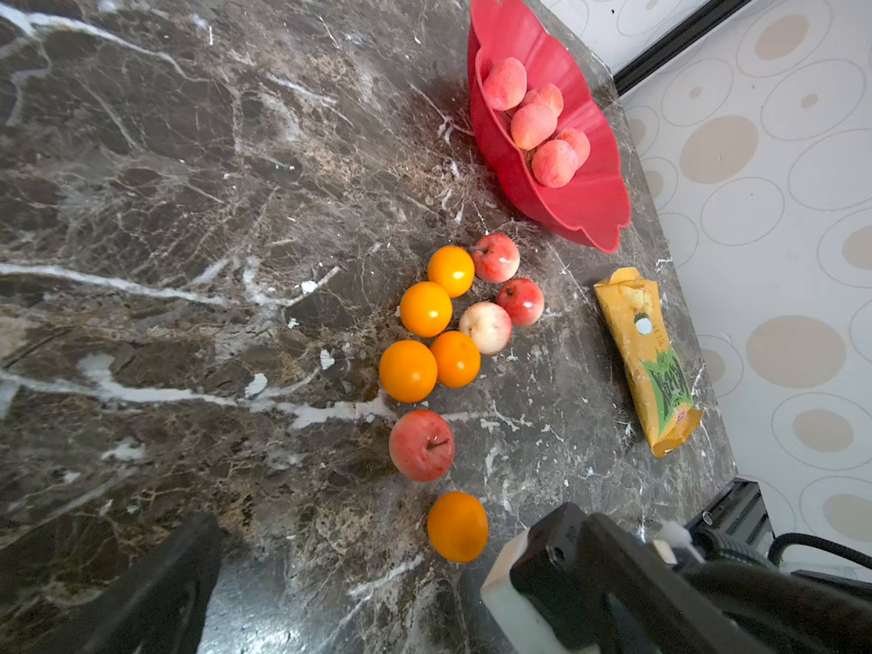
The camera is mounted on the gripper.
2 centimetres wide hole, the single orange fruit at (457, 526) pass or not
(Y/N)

N.

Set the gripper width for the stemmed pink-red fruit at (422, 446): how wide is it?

About 3.4 centimetres across.

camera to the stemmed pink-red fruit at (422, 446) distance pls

Depth: 18.8 centimetres.

